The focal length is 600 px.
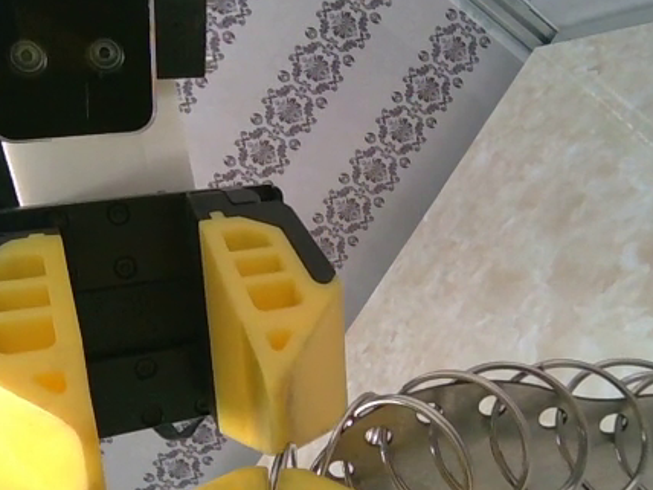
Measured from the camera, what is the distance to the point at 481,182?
67.5 cm

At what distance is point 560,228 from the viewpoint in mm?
518

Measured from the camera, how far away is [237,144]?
2.402 ft

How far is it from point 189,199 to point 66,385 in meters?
0.07

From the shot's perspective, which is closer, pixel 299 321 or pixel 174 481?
pixel 299 321

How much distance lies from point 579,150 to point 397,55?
0.943ft

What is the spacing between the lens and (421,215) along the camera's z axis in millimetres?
795

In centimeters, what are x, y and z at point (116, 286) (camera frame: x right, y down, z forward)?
(-5.8, 1.1, 16.1)

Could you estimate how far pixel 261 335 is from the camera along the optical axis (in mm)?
114

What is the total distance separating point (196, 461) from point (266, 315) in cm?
74.6

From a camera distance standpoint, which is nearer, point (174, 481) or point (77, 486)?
point (77, 486)

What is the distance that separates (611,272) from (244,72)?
1.525 ft

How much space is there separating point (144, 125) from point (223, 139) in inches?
22.74

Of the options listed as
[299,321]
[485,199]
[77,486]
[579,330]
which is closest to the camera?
[77,486]

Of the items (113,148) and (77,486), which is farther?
(113,148)

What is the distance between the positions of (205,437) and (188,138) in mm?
394

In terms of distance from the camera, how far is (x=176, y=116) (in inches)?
6.53

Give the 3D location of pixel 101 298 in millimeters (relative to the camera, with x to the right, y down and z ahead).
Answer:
(-62, 15, 161)

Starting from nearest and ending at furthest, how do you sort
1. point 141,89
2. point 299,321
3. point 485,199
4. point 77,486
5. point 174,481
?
point 77,486, point 299,321, point 141,89, point 485,199, point 174,481

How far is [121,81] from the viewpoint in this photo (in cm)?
15.3

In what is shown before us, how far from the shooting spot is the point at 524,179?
0.61 m

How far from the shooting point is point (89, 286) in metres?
0.16

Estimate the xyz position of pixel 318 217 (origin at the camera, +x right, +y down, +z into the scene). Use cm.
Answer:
(-1.2, -3.5, 77.4)
